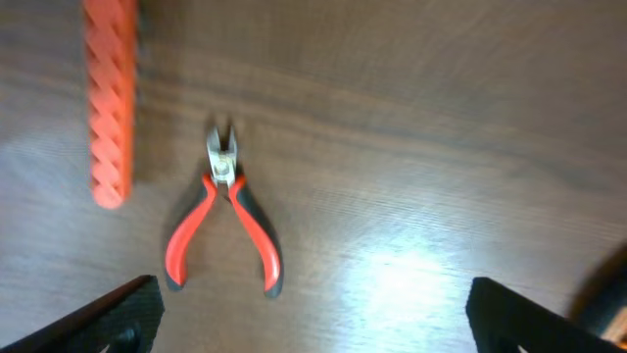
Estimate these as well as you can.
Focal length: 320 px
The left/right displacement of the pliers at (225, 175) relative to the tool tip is 5 cm to the left.
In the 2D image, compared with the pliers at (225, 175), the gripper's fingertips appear lower.
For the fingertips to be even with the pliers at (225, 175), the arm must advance 9 cm.
